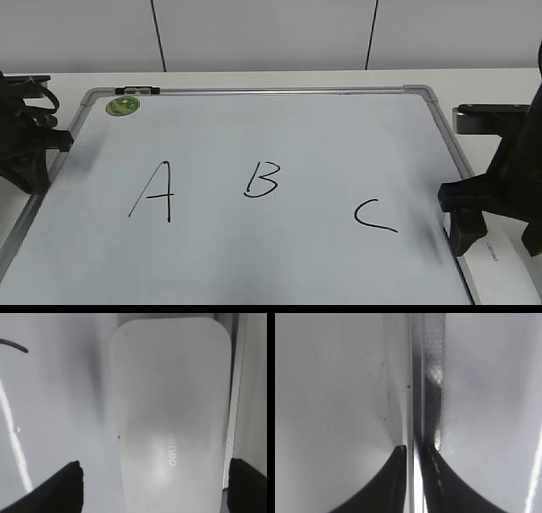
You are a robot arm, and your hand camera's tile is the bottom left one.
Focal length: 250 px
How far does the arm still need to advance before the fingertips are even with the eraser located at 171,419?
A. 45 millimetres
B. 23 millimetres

B

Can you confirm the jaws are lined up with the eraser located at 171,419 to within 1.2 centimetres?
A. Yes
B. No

B

